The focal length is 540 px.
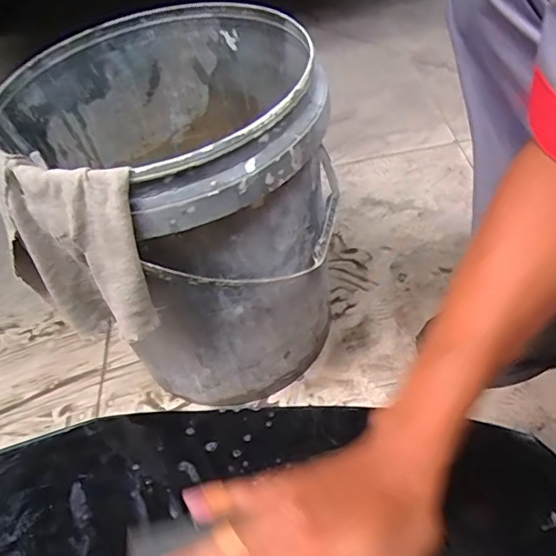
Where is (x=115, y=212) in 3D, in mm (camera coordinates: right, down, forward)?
(-119, -48, 399)

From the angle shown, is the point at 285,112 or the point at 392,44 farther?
the point at 392,44

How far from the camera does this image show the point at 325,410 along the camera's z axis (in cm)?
42.3

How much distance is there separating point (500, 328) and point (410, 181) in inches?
25.44

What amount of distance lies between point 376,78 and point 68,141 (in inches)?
28.63

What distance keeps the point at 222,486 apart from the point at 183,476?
45mm

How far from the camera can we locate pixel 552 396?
2.001 feet

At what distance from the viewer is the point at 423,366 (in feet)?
1.097

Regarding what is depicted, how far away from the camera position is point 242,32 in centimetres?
60.2

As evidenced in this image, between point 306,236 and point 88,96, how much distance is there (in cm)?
30.7

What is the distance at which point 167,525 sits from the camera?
33.5 cm

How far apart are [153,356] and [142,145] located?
0.275 m

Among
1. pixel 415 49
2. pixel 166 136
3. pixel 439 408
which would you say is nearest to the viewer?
pixel 439 408

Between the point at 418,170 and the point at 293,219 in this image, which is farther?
the point at 418,170

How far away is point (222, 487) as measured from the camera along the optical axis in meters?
0.333

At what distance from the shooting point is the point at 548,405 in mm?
603

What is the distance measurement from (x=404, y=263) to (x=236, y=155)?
1.456 feet

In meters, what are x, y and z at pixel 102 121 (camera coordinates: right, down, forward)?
(-0.207, -0.184, 0.646)

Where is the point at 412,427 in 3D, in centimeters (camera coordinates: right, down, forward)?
(8.1, 9.0, 31.7)

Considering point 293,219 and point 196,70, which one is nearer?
point 293,219

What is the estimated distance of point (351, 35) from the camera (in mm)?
1326

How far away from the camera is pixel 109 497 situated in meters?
0.358

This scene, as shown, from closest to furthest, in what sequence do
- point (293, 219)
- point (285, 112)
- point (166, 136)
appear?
point (285, 112), point (293, 219), point (166, 136)
